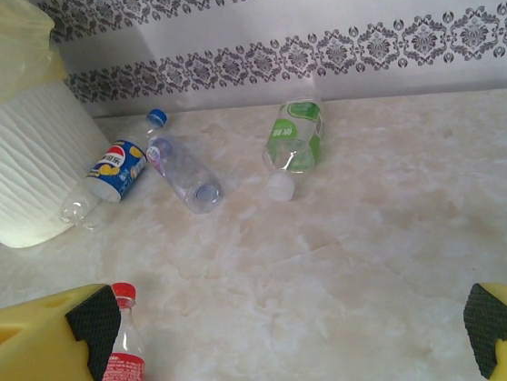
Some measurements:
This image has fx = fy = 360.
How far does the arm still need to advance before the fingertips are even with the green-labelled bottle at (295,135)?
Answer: Looks like 33.7 centimeters.
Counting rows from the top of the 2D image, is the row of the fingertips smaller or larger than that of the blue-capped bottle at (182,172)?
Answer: The row number is larger for the fingertips.
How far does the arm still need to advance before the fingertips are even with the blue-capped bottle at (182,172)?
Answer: Looks like 35.1 centimeters.
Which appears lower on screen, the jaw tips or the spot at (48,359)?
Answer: In the photo, the spot at (48,359) appears lower than the jaw tips.
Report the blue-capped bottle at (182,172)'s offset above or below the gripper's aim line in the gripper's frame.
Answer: The up/down move of the end effector in its own frame that lines it up with the blue-capped bottle at (182,172) is 13.8 centimeters down.
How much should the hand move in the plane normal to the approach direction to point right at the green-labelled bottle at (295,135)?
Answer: Shift 0.7 centimeters to the right and 8.3 centimeters down.
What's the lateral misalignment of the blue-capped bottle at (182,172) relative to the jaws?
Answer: Around 14.2 centimeters to the left.
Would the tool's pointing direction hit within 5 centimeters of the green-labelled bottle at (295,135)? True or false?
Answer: False.
